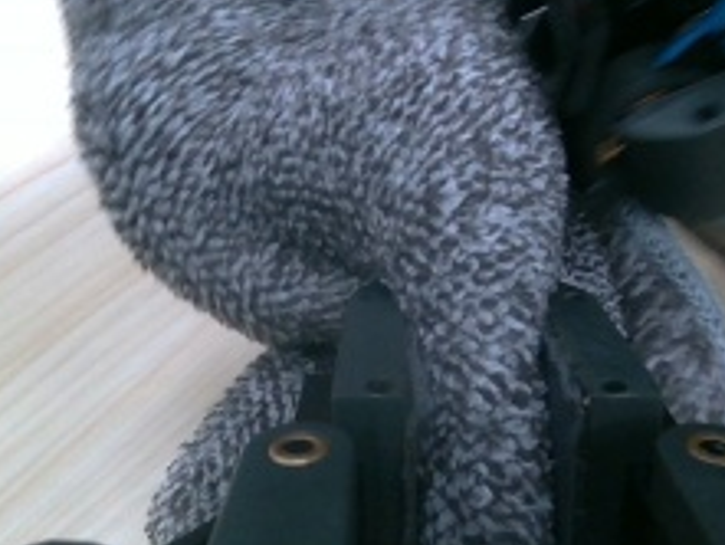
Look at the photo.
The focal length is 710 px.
Operator: Estimate the camera's range to point <549, 201>.
Robot: 93 millimeters
Operator: In this image, is point <411, 435> over 33 millimeters away from the camera? True or false?
Robot: True
Operator: the depth at point <182, 50>?
Robot: 107 millimeters
Operator: How far does point <67, 254> lie from the point of view of this shot?
Robot: 227 millimeters
